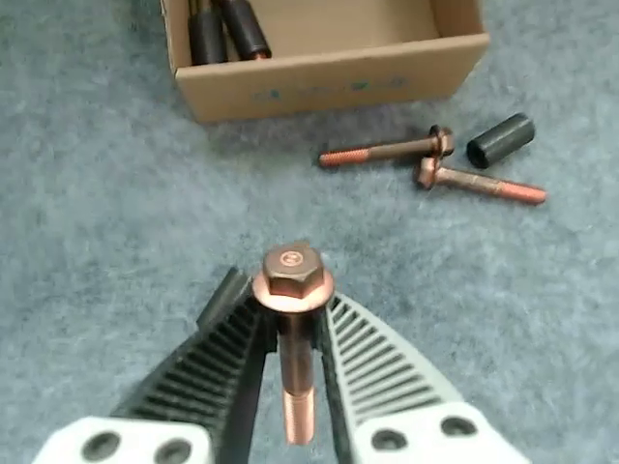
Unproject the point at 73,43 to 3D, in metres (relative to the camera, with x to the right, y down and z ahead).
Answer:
(-0.140, -0.112, 0.261)

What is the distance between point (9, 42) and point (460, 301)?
303 millimetres

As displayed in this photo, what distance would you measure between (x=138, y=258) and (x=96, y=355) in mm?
53

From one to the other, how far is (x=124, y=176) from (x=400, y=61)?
6.33 inches

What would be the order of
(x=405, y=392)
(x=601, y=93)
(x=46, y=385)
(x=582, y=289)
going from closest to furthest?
(x=405, y=392)
(x=46, y=385)
(x=582, y=289)
(x=601, y=93)

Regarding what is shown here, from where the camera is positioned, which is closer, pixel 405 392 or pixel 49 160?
pixel 405 392

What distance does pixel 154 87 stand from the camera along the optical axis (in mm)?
257

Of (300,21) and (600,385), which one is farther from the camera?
(300,21)

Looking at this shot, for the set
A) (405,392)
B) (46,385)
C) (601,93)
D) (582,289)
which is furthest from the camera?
(601,93)

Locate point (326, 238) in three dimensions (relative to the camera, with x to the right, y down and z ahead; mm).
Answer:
(10, 4, 242)

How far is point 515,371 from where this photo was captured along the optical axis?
231 mm

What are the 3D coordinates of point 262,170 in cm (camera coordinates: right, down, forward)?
(-2.6, -3.4, 24.9)

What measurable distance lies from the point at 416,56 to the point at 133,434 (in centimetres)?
20.3

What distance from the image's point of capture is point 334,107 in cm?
25.5

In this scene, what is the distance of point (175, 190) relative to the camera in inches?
9.63

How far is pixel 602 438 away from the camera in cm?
22.5

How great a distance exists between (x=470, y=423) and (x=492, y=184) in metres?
0.19

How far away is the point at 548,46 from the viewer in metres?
0.27

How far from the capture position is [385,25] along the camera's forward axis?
0.27m

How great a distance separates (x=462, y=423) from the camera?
0.253 ft

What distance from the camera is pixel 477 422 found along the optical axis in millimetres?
75

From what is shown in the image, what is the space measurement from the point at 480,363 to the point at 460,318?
0.082ft

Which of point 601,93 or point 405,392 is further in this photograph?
point 601,93
